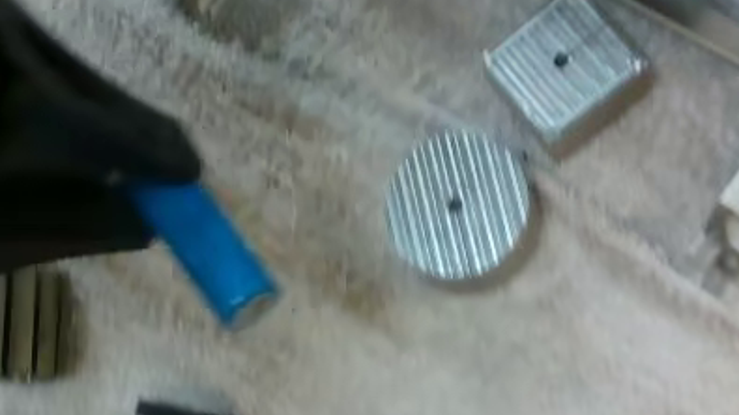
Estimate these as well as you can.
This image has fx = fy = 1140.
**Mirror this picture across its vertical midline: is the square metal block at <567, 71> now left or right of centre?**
Left.

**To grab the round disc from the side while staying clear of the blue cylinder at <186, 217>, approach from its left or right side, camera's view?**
Right.

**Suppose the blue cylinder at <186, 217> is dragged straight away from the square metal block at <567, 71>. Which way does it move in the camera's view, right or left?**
Left.

